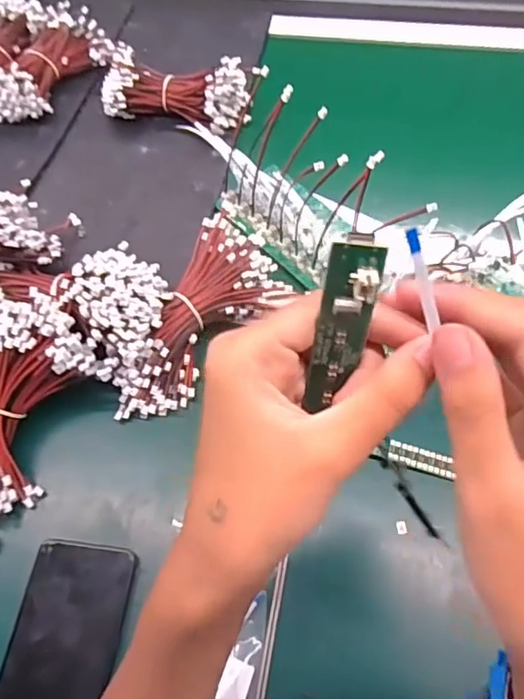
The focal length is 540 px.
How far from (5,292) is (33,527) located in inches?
7.33

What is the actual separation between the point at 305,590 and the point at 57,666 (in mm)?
212

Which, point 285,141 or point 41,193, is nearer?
point 41,193

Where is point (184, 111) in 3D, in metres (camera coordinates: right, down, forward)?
(-0.086, -0.262, 0.598)

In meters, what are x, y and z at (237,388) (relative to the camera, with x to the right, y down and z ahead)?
(-0.008, 0.013, 0.180)

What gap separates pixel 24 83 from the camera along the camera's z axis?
59.6 centimetres

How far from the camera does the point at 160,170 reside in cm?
58.3

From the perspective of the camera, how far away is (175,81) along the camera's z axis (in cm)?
60.8

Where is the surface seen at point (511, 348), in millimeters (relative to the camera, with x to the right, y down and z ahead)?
(78, 0, 168)

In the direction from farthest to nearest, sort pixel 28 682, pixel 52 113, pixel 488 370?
pixel 52 113
pixel 28 682
pixel 488 370

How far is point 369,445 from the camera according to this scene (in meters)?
0.175

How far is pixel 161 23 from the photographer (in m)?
0.724

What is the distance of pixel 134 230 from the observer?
537mm

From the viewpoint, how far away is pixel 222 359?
0.183 metres

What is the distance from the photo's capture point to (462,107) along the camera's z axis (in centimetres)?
73.2

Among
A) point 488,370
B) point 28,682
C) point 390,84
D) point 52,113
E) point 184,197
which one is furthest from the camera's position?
point 390,84

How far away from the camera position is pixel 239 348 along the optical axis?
0.592 ft

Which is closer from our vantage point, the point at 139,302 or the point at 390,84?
the point at 139,302

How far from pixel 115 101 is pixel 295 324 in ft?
1.716

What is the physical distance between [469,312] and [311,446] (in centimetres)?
6.6

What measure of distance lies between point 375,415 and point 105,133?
56.0 centimetres

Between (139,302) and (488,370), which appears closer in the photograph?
(488,370)

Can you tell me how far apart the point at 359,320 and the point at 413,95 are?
67.7 cm
